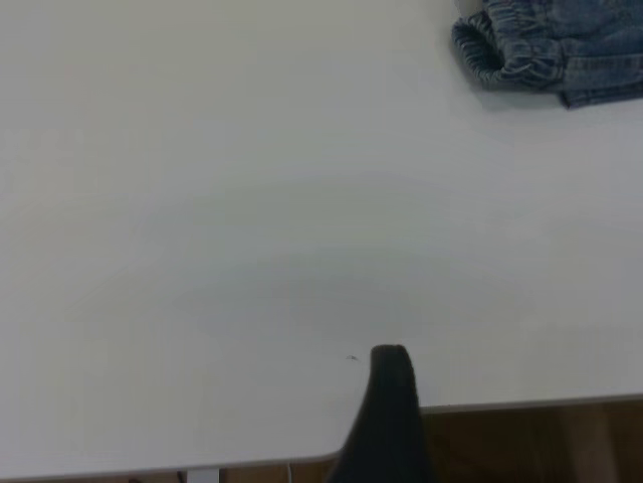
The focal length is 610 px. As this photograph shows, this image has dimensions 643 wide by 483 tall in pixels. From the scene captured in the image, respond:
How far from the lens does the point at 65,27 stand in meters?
0.516

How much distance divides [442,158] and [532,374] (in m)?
0.173

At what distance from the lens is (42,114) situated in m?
0.480

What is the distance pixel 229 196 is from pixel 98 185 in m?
0.097

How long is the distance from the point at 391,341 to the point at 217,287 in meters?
0.126

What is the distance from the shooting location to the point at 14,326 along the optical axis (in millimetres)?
417

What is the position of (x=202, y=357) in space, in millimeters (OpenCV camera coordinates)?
(-84, 73, 411)

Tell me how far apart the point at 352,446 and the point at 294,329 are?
33.0cm

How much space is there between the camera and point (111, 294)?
42.7cm

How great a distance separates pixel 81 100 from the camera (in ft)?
1.591

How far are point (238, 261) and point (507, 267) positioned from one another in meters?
0.190

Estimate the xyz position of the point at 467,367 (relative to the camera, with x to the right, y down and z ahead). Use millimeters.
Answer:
(90, 77, 399)

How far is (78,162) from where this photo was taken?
1.522ft

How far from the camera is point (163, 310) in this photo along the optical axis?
42.3 cm

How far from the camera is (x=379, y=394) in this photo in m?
0.103

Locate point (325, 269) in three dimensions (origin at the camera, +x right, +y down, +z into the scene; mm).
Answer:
(-2, 15, 436)

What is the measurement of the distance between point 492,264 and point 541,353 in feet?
0.228

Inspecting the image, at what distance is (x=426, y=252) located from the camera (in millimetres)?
441
